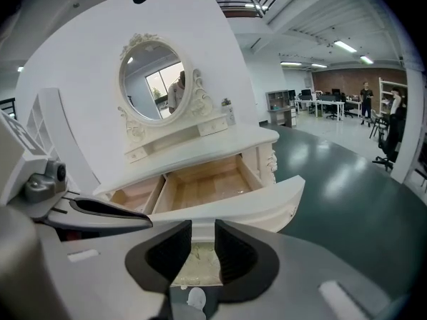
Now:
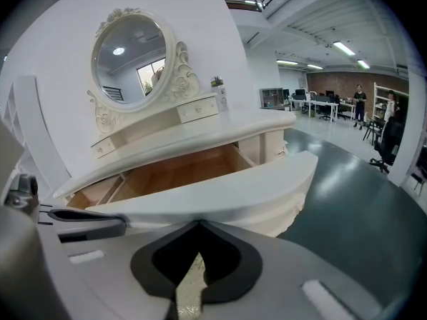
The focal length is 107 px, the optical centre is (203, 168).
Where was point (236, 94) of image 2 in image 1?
[241, 110]
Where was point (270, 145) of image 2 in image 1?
[262, 154]
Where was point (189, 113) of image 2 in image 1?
[206, 130]
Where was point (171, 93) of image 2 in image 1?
[190, 112]
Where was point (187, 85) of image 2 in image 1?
[203, 105]
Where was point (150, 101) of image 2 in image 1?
[174, 118]
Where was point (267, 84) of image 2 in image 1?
[272, 87]
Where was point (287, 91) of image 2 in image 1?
[293, 91]
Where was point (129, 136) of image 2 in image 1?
[155, 145]
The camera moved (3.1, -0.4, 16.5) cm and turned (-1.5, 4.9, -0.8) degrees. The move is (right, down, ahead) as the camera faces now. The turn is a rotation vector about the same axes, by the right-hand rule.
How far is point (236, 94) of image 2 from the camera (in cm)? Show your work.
Same point in image 1: (241, 110)
Lens distortion: too large to triangulate
Depth by eye ≈ 52.1 cm
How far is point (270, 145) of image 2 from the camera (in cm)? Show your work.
Same point in image 1: (262, 154)
Lens distortion: too large to triangulate
Depth by eye ≈ 24.6 cm
